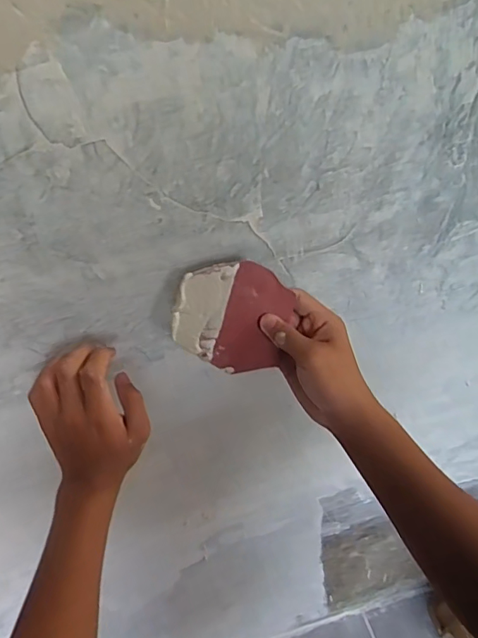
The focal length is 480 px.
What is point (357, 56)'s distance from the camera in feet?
1.137

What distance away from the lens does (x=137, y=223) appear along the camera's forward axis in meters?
0.389

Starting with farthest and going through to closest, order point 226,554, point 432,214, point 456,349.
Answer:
point 226,554 → point 456,349 → point 432,214

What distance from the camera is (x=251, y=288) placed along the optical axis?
1.380 ft

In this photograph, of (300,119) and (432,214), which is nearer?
(300,119)

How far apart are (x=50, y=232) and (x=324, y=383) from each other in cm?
24.9

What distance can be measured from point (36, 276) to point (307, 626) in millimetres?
1214

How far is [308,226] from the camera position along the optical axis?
0.432m

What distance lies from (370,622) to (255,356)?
1.132m

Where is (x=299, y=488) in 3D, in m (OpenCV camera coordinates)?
(0.096, 0.269, 0.764)

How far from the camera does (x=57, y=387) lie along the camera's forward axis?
1.329 feet

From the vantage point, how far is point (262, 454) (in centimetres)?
67.2

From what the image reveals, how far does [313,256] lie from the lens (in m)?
0.456

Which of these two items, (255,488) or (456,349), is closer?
(456,349)

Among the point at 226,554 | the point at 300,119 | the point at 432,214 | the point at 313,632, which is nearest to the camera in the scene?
the point at 300,119

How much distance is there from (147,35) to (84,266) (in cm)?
18.1

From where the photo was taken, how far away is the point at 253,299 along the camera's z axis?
424 mm

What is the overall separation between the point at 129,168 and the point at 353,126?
0.178 meters

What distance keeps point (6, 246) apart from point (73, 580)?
0.877 feet

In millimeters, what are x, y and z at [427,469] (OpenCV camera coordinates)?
(159, 127, 407)

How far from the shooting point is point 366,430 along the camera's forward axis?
40.4 centimetres

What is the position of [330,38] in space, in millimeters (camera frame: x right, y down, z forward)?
(64, -194, 334)
